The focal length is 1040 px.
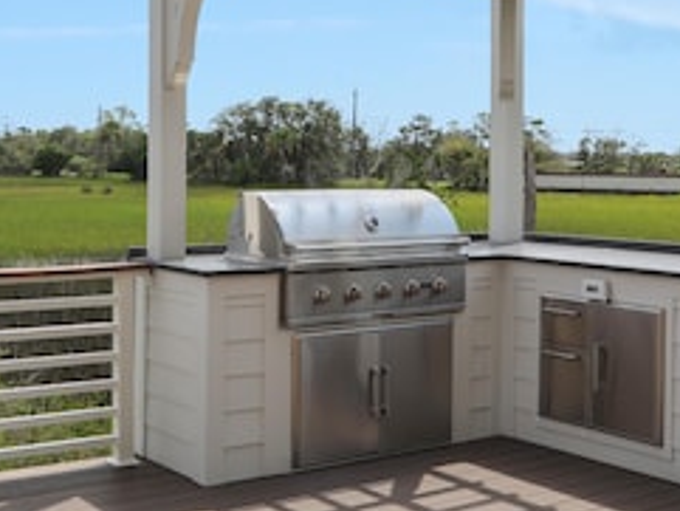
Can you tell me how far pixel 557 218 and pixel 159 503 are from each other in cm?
311

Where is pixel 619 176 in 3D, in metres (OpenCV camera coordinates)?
(1.73, -0.50, 6.58)

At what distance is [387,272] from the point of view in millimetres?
4587

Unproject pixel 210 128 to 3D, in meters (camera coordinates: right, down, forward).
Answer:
(-0.70, -0.69, 5.57)

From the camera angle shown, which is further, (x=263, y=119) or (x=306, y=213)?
(x=263, y=119)

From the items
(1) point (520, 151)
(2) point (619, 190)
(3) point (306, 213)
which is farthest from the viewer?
(2) point (619, 190)

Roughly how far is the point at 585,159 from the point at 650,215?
20.4 inches

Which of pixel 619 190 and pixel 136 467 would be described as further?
pixel 619 190

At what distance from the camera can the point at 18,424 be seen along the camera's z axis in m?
4.35

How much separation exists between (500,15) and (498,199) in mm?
966

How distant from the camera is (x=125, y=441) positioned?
4518mm

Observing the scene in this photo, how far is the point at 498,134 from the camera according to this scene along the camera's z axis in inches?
217

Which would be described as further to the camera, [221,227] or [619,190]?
[619,190]

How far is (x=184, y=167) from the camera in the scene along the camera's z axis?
14.9 feet

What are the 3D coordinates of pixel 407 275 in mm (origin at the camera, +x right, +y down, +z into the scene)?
(293, 78, 4649)

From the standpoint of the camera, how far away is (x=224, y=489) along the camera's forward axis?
4.20 meters

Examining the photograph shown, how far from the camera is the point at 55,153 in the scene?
9.37 m

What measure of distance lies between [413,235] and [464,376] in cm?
75

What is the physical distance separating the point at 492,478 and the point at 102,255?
19.7ft

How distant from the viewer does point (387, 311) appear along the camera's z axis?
4629 mm

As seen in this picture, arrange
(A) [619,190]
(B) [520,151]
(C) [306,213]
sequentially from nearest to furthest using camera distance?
(C) [306,213] → (B) [520,151] → (A) [619,190]

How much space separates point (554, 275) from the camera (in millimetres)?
4865

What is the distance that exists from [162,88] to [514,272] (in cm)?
188
